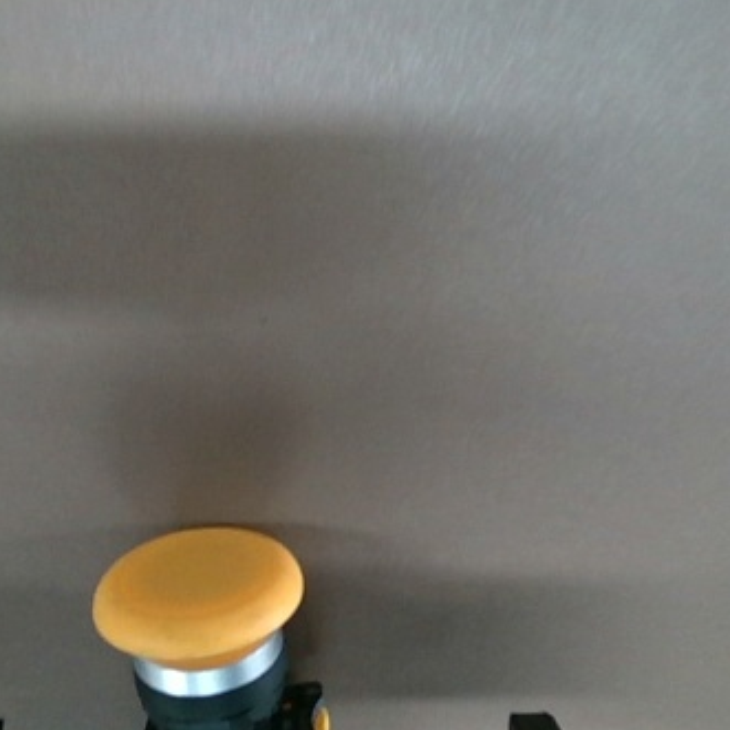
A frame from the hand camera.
Q: Does the yellow button at x=188, y=603 come in wider than 2.7 inches?
Options: Yes | No
A: No
Q: Considering only horizontal position, should the yellow button at x=188, y=603 be moved right or left to be centred in the frame?
Options: right | left
A: right
